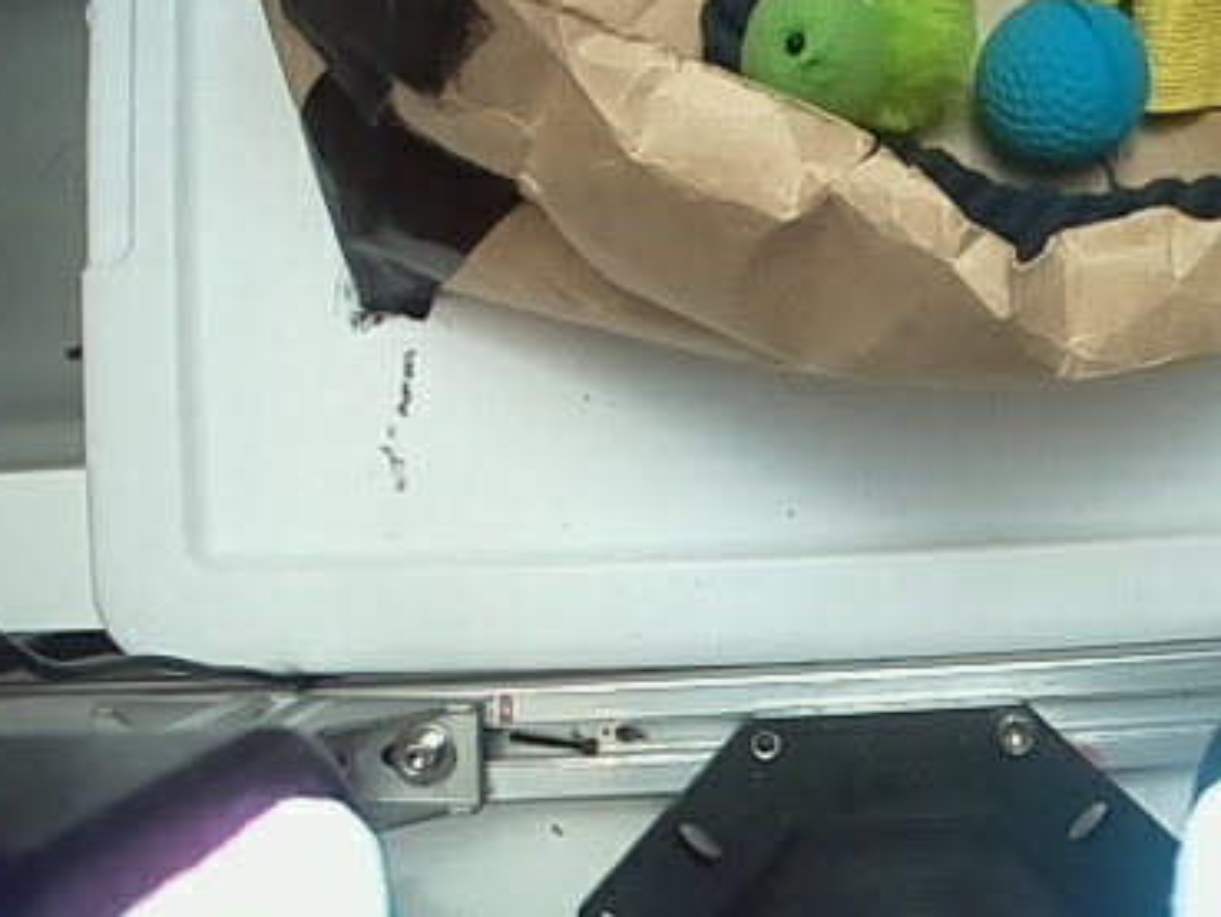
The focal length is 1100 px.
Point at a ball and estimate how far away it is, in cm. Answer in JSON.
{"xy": [1063, 84], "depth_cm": 25.0}
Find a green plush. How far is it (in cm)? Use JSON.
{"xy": [861, 38], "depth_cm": 24.6}
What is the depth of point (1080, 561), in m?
0.285
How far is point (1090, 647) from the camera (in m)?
0.286
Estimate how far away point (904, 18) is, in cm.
25.5
